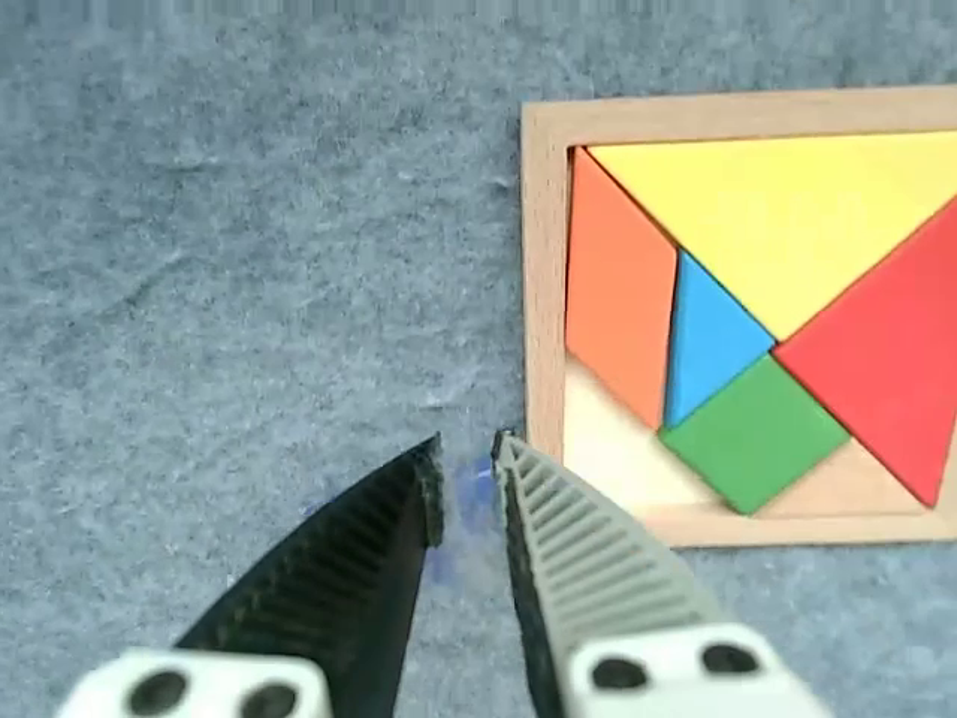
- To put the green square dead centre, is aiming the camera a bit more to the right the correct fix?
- yes
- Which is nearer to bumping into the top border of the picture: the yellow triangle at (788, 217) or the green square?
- the yellow triangle
